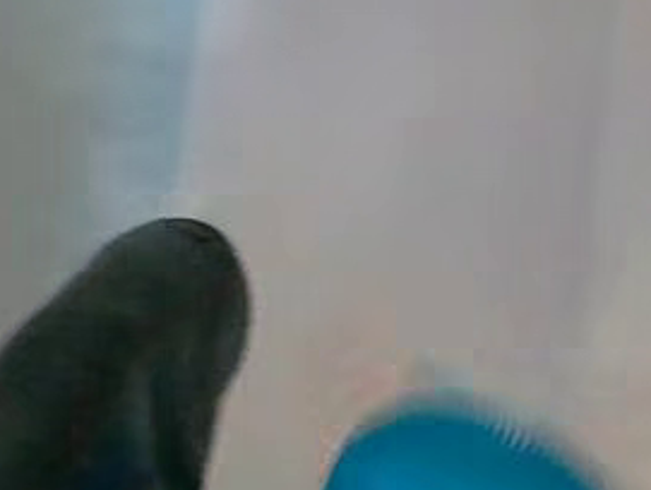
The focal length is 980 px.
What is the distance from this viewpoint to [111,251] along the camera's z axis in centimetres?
9.4

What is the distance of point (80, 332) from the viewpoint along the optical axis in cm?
7.7

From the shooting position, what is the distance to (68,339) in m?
0.08

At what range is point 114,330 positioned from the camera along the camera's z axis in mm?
77

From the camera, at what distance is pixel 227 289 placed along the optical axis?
9.8 cm

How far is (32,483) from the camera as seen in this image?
6.5 centimetres
